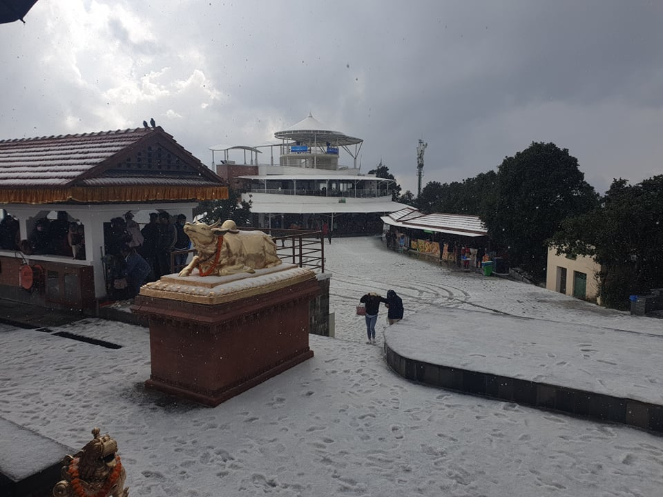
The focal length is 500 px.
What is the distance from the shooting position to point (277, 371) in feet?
24.1

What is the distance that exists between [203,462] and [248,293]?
2298 mm

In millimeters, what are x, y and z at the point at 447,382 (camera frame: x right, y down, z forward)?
(1620, 1882, 6984)

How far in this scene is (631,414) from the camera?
589cm

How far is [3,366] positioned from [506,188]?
23.9 metres

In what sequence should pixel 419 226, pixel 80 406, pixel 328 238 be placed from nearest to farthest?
pixel 80 406 → pixel 419 226 → pixel 328 238

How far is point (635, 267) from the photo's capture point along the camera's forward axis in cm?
1675

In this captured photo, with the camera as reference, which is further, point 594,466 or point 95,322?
point 95,322

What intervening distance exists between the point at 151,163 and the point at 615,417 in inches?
379

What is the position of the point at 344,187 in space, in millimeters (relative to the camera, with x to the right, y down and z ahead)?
(1330, -6037, 49250)

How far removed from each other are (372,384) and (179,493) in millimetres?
3251

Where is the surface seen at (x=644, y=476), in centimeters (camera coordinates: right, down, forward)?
(307, 224, 490)

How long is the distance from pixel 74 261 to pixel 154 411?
18.0 ft

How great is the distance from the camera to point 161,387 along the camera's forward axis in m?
6.71

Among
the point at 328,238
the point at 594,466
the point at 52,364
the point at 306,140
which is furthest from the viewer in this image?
the point at 306,140

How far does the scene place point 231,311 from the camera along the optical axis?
249 inches

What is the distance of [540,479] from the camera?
4.81 m

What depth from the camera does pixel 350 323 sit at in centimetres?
1457

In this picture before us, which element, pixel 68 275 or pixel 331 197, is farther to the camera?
pixel 331 197

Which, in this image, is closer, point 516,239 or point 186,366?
point 186,366

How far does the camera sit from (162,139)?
36.1 ft

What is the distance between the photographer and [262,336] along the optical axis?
23.2 feet

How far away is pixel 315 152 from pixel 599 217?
1585 inches
